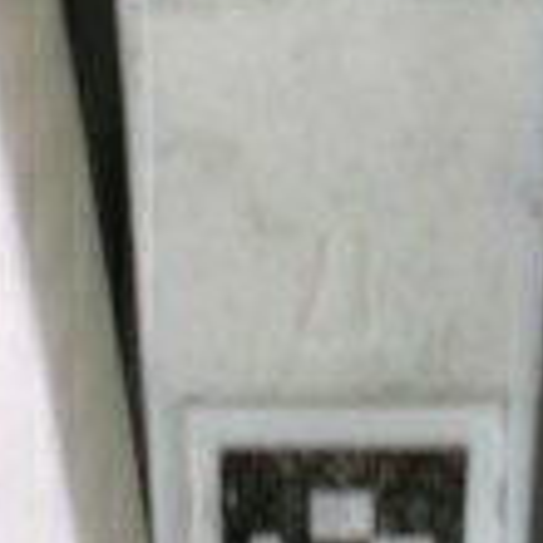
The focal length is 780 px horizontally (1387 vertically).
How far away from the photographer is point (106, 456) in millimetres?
152

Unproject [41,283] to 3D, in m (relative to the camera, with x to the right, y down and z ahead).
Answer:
(-0.040, 0.001, 0.137)

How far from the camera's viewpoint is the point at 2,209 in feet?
0.439

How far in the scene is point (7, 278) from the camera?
136mm

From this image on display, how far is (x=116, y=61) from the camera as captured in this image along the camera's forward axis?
15.6 centimetres

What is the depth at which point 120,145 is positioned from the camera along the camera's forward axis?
160 millimetres

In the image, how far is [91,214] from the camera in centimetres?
15.1

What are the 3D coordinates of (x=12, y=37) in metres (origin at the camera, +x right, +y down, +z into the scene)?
(-0.043, -0.022, 0.132)

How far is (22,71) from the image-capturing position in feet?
0.438

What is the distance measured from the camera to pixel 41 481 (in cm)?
14.5

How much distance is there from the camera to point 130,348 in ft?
0.550
